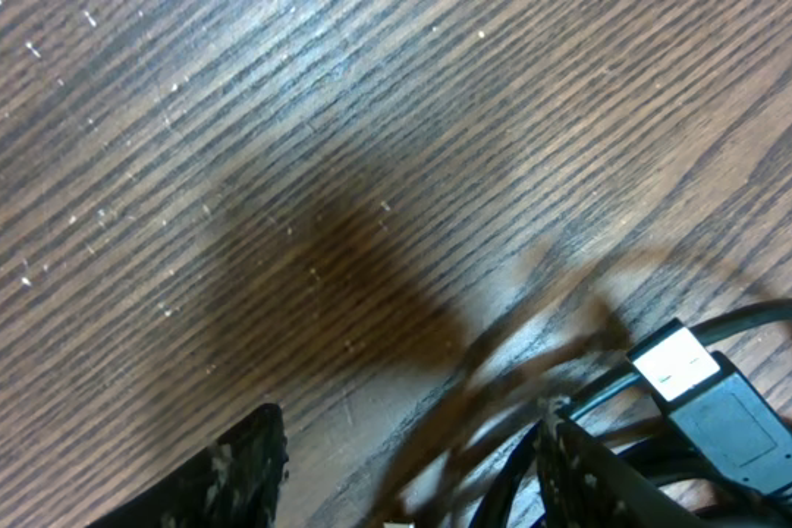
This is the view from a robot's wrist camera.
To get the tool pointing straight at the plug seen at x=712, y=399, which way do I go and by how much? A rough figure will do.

Right by 0.06 metres, up by 0.01 metres

